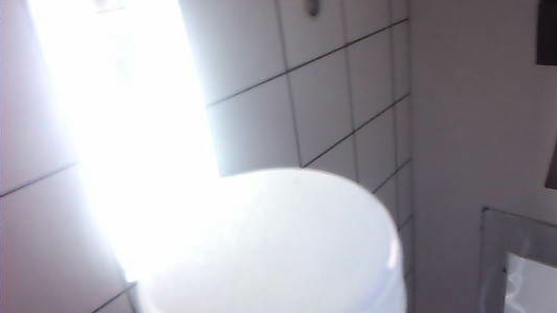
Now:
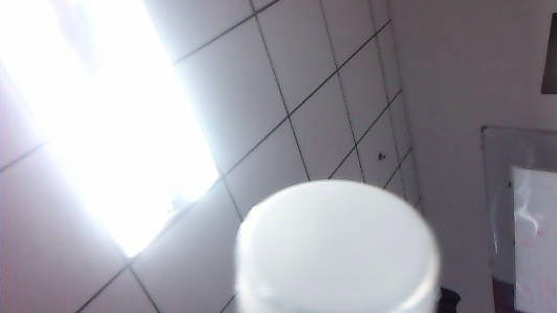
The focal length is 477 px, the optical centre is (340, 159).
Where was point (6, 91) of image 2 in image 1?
[52, 111]
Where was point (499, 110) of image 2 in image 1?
[502, 194]
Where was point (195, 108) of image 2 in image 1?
[216, 149]
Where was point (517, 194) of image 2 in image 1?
[509, 280]
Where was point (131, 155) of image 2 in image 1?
[149, 186]
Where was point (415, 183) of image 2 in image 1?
[410, 252]
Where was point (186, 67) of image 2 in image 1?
[217, 111]
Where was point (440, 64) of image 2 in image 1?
[451, 142]
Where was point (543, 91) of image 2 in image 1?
[547, 185]
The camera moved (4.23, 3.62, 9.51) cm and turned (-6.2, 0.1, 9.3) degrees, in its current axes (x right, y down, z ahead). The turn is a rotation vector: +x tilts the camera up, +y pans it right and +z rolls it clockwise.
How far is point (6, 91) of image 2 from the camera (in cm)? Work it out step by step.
Same point in image 1: (52, 111)
Lens distortion: small
With the camera's turn undone = (52, 111) rotated by (6.2, -0.1, -9.3) degrees = (39, 107)
Shift in x = 39 - 6 = 33 px
Pixels from centre = 39 - 340 = -301 px
Depth = (focal length × move right - pixels from centre × move ahead) / shift = (477 × 4.23 - (-301) × 9.51) / 33 = (2017.71 - (-2862.51)) / 33 = 4880.22 / 33 = 147.9 cm
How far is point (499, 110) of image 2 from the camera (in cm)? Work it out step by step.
Same point in image 1: (502, 194)
Lens distortion: small
With the camera's turn undone = (502, 194) rotated by (6.2, -0.1, -9.3) degrees = (501, 116)
Shift in y = 116 - 110 = 6 px, too small to triangulate
Estimated depth ≈ 336.0 cm
